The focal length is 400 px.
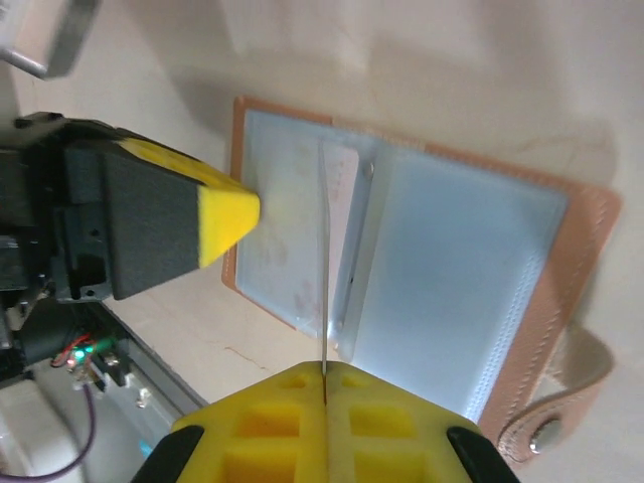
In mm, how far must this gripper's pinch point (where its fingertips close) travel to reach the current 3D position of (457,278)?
63

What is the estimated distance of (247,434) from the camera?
0.231 feet

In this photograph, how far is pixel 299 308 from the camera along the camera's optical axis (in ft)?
0.648

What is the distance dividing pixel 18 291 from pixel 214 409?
0.108 meters

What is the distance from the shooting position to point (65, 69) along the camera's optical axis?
14.8cm

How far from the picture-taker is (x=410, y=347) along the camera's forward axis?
0.154m

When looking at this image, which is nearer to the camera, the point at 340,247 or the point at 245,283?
the point at 340,247

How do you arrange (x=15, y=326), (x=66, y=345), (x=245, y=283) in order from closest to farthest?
(x=15, y=326)
(x=245, y=283)
(x=66, y=345)

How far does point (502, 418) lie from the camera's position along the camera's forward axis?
0.458 feet

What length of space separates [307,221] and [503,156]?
82mm

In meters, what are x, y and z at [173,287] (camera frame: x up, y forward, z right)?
(-0.033, 0.287, -0.107)

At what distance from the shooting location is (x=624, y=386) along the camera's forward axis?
0.114 meters

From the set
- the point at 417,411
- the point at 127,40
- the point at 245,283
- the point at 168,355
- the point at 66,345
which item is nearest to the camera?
the point at 417,411

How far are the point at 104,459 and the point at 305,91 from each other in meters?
0.571

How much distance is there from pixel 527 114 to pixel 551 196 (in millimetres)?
25

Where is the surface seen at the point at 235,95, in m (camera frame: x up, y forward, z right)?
(0.073, 0.196, -0.042)

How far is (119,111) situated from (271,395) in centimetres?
27.4

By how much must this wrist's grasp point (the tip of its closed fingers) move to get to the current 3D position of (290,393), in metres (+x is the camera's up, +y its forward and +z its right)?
(0.005, -0.019, -0.007)

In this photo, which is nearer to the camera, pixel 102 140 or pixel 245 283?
pixel 102 140

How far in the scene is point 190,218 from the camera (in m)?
0.155

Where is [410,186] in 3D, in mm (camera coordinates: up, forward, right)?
(19, 138, 31)

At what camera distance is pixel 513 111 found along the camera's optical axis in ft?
0.384

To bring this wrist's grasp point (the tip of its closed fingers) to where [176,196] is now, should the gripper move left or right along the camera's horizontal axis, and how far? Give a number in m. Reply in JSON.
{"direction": "left", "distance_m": 0.056}

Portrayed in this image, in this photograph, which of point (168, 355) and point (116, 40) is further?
point (168, 355)

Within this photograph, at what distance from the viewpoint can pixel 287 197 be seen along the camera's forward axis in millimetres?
179

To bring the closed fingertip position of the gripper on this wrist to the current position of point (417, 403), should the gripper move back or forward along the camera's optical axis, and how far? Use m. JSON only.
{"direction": "back", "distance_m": 0.023}

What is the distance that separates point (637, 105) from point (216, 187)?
0.139 meters
